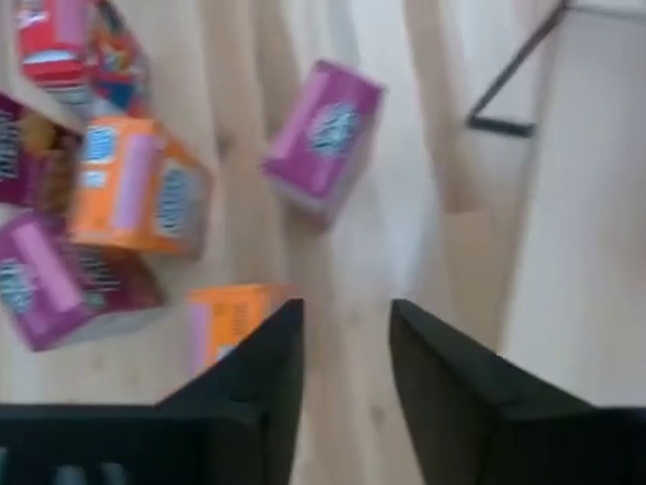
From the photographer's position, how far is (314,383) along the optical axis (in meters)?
0.34

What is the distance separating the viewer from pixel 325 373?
0.34 meters

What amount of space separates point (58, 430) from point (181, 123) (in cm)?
37.0

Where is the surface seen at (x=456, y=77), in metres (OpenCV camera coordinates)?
(0.111, -0.137, 0.364)

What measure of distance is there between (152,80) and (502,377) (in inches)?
15.33

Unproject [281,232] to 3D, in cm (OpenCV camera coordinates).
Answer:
(-3.4, -0.8, 35.5)

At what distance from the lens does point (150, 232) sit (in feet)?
0.82

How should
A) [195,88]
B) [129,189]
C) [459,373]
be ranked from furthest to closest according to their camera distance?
[195,88] → [129,189] → [459,373]

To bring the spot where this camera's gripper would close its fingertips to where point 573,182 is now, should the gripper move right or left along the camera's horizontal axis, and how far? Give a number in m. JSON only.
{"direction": "right", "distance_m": 0.107}

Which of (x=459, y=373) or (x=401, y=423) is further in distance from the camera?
(x=401, y=423)

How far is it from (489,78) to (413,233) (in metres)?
0.14

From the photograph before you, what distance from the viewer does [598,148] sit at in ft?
0.66

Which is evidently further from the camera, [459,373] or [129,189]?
[129,189]

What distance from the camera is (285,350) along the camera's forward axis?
75 millimetres

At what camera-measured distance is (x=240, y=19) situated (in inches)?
14.82

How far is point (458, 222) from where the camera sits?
351mm

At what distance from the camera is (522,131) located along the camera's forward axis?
0.36m

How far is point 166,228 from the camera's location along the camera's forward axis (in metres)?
0.27

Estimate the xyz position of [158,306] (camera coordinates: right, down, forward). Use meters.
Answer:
(-0.127, 0.049, 0.328)

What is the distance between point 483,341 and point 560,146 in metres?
0.18

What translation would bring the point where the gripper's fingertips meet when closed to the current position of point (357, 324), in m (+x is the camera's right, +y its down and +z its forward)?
(0.020, 0.046, 0.235)

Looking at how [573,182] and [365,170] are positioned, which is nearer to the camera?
[573,182]

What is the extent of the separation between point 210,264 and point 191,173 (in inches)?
3.31

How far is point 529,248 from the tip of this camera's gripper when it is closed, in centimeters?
12.5

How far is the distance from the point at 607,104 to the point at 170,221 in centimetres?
24.7

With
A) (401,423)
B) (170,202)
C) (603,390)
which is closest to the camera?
(603,390)

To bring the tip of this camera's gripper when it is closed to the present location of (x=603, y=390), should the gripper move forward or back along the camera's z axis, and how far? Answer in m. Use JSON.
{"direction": "forward", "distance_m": 0.079}
